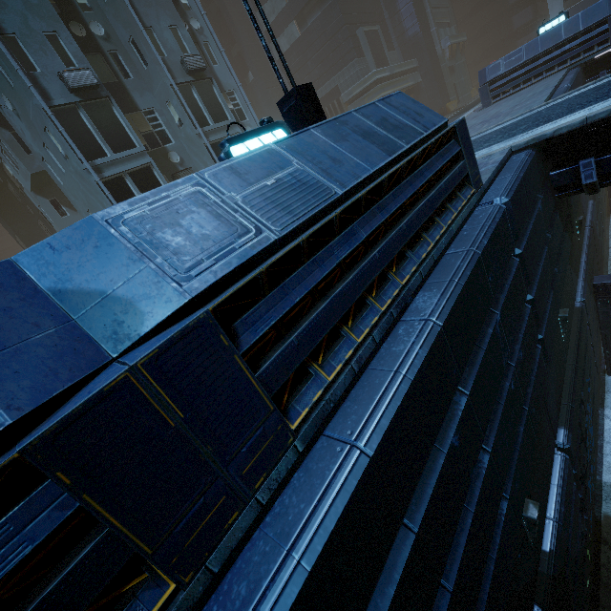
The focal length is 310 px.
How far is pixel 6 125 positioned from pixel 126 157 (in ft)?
30.7

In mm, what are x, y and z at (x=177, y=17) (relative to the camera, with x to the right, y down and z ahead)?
(-6764, -15163, 16094)

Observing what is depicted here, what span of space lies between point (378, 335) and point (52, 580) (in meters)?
2.64

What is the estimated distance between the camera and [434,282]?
362 cm

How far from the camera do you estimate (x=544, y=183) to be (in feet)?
23.6

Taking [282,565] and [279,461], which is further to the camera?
[279,461]

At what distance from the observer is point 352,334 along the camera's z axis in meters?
2.81

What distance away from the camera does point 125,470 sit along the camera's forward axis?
1518 millimetres

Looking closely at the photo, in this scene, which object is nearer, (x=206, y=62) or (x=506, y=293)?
(x=506, y=293)

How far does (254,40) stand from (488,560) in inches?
1687

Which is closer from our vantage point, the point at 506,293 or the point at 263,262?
the point at 263,262

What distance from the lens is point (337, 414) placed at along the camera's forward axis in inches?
99.0

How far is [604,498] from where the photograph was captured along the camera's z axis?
10.4 m

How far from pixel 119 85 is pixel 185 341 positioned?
19754 millimetres

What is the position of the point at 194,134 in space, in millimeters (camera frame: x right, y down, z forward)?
(-5956, -9177, 16359)

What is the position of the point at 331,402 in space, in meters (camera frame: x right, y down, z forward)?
(0.22, 0.80, 2.51)

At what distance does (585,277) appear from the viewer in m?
11.3

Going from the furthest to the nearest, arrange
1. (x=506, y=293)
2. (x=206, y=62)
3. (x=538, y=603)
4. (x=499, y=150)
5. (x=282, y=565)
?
(x=206, y=62) → (x=499, y=150) → (x=538, y=603) → (x=506, y=293) → (x=282, y=565)

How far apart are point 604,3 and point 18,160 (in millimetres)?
30883

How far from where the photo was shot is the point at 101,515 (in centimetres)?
144

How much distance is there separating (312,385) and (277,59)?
1631 inches

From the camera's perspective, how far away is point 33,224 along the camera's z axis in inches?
955

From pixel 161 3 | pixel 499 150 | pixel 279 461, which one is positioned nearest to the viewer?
pixel 279 461
